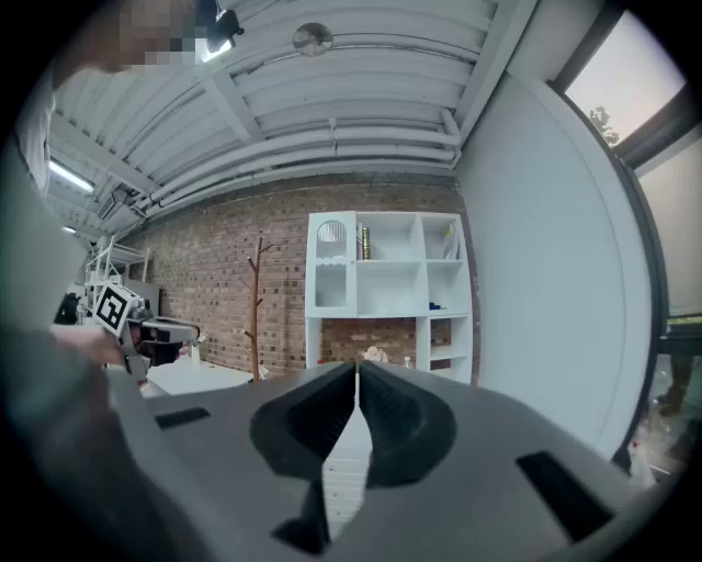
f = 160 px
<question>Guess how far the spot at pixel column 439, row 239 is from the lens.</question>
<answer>118.6 centimeters</answer>
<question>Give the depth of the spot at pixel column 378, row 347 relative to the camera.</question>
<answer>118.1 centimeters</answer>
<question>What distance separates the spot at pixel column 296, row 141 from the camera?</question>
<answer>100.2 centimeters</answer>
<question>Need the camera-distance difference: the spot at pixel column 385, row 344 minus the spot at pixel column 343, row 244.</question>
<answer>21.5 centimeters</answer>
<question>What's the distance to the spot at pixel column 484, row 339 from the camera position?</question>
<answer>110.7 centimeters</answer>
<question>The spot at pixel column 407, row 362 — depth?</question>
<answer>99.0 centimeters</answer>
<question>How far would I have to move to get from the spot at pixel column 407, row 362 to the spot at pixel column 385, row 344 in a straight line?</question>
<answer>23.2 centimeters</answer>
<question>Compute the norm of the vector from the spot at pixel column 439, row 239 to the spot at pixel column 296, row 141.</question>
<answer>133.4 centimeters</answer>
